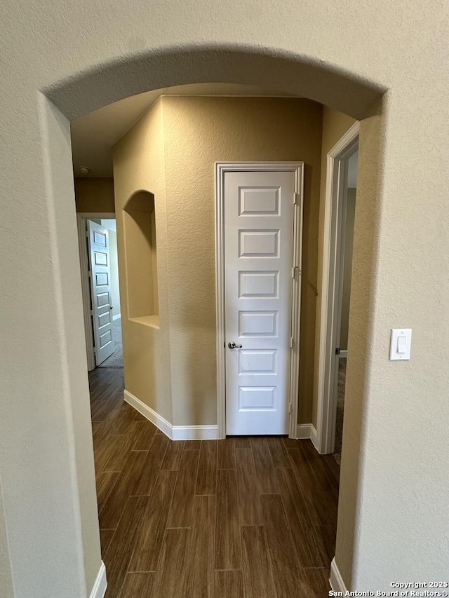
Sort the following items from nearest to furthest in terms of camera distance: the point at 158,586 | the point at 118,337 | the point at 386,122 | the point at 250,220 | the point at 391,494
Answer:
the point at 386,122 < the point at 391,494 < the point at 158,586 < the point at 250,220 < the point at 118,337

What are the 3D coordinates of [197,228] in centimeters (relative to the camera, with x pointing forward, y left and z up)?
(207, 21, 56)

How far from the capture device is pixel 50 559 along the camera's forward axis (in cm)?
105

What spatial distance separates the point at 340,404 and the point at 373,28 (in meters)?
2.94

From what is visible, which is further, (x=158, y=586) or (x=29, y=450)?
(x=158, y=586)

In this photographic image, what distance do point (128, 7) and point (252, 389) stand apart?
2.27 metres

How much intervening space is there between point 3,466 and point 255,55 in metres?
1.72

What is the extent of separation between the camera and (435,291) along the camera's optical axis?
960 mm

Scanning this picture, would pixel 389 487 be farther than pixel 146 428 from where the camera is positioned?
No

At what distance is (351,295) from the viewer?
1.10m

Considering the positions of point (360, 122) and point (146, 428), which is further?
point (146, 428)

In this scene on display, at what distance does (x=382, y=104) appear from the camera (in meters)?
0.89

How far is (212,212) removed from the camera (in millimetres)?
2059

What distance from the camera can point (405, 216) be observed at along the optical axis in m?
0.92

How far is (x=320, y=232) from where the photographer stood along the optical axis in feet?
6.80

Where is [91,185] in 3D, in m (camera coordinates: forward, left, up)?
(3.58, 1.82, 1.55)

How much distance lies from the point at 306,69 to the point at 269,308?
1.52 metres

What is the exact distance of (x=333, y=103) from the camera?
1.01 m

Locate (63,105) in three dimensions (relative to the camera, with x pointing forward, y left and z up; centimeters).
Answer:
(94, 58, 70)

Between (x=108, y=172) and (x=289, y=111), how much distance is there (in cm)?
243

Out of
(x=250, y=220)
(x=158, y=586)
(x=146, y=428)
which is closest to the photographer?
(x=158, y=586)

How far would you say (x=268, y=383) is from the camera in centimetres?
223

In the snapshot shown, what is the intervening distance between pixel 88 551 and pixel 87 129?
297 centimetres
